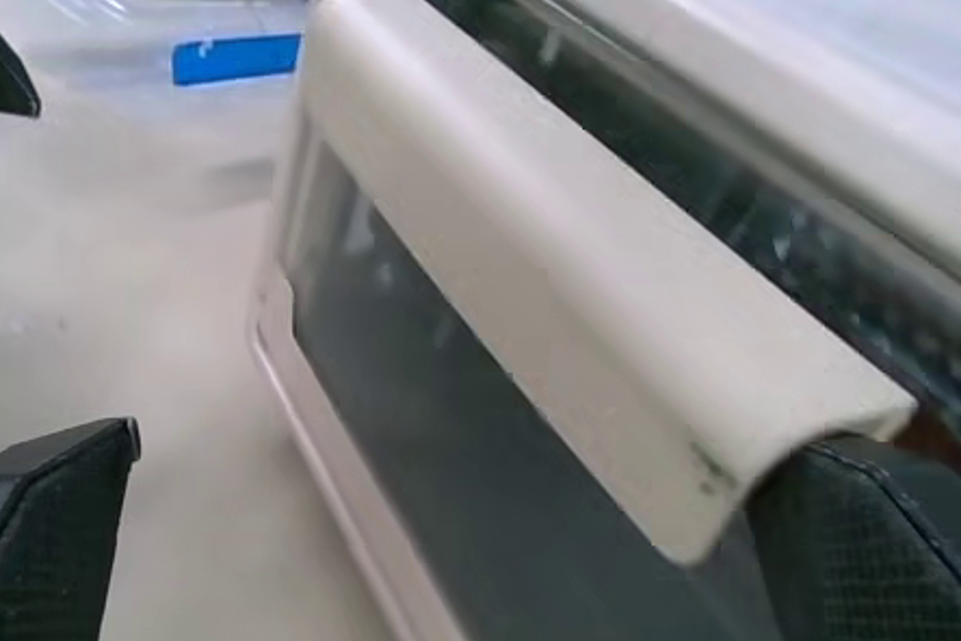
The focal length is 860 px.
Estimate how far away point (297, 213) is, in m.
0.256
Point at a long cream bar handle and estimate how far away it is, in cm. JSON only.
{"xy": [561, 267], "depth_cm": 10.9}
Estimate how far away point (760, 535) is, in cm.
9.2
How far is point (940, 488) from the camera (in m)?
0.072
